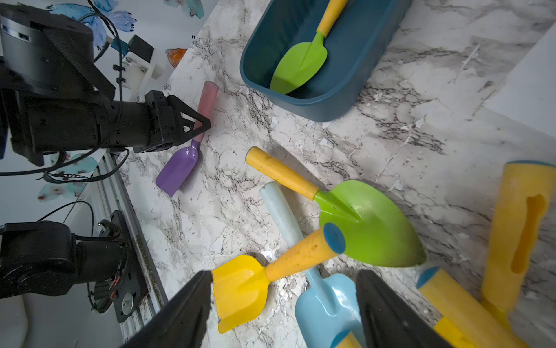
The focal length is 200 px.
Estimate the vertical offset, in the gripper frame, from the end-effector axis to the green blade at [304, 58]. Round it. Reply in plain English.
In the gripper's frame, the vertical correction needed to align with the green blade at [304, 58] is 10 centimeters up.
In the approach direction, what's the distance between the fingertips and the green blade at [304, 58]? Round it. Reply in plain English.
The forward offset of the green blade at [304, 58] from the gripper's fingertips along the approach axis is 26 centimeters.
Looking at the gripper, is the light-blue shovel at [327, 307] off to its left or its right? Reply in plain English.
With the gripper as reference, the light-blue shovel at [327, 307] sits to the right.
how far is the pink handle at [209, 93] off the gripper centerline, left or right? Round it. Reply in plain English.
The sideways correction needed to align the end effector with the pink handle at [209, 93] is 13 centimeters to the left.
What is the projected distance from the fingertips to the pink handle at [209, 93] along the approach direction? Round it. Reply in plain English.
For the fingertips to be even with the pink handle at [209, 93], the arm must advance 30 centimeters.
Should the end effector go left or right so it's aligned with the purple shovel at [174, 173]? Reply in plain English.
With respect to the fingers, the purple shovel at [174, 173] is located on the left.
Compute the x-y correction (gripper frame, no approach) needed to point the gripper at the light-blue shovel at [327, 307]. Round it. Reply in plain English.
The sideways and vertical offset from the gripper's axis to the light-blue shovel at [327, 307] is 5 centimeters to the right and 12 centimeters down.
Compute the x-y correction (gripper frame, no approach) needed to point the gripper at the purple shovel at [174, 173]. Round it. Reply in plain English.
The sideways and vertical offset from the gripper's axis to the purple shovel at [174, 173] is 19 centimeters to the left and 7 centimeters down.
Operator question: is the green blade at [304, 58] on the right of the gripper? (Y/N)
Y
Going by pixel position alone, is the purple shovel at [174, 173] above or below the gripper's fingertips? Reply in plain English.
The purple shovel at [174, 173] appears above the gripper's fingertips in the photo.
